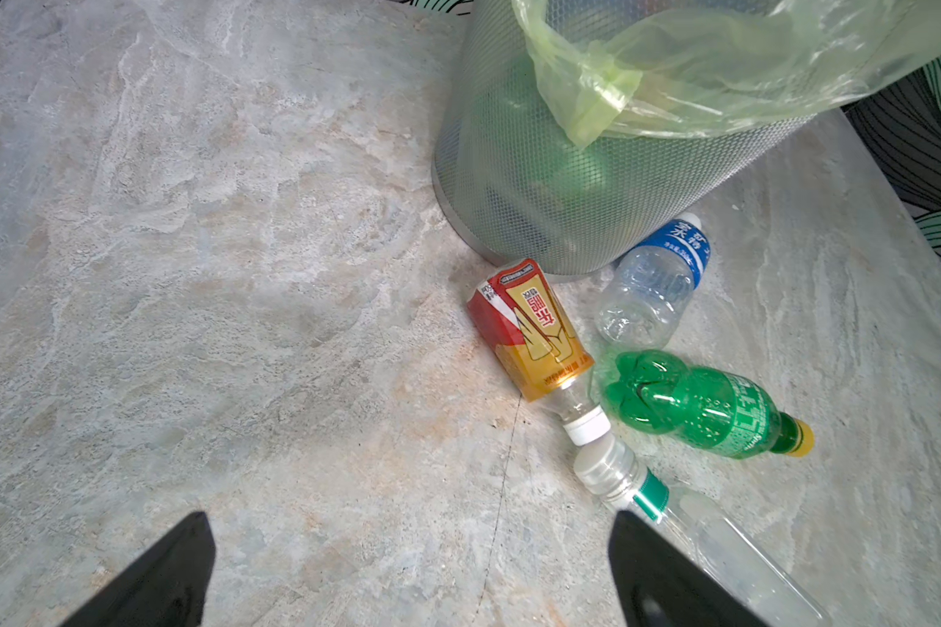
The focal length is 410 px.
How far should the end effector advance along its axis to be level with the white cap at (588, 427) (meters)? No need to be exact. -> 0.16
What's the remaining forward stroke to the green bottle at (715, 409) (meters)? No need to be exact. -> 0.17
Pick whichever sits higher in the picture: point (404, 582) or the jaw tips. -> the jaw tips
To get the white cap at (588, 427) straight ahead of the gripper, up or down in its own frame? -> down
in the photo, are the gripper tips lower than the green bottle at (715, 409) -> yes
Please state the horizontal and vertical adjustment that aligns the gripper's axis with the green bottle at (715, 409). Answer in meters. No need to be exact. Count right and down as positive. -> [0.23, 0.12]
